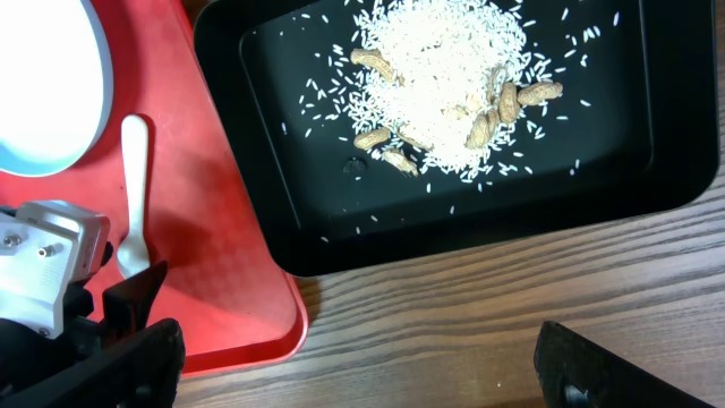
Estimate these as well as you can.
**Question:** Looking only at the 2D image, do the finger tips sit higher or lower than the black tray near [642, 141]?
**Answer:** The finger tips are lower in the 2D image.

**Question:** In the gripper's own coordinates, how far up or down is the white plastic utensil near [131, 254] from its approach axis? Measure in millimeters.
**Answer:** It's 103 mm down.

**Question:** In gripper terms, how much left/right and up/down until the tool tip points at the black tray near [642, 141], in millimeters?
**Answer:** Move 178 mm right and 11 mm up.

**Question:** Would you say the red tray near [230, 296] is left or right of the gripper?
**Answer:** Looks like left.

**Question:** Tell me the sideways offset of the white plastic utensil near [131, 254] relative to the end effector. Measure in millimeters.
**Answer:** It's 201 mm left.

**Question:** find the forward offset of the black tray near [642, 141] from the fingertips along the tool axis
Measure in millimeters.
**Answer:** Around 154 mm forward.

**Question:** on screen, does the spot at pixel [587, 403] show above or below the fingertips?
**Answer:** The spot at pixel [587, 403] appears below the fingertips in the camera image.

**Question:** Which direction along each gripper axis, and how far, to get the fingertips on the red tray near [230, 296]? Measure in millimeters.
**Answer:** You'd move 115 mm left, 139 mm down and 188 mm forward.

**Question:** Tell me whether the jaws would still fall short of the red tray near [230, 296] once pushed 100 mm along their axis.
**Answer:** Yes

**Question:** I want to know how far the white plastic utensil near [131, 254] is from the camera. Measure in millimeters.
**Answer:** 321 mm.

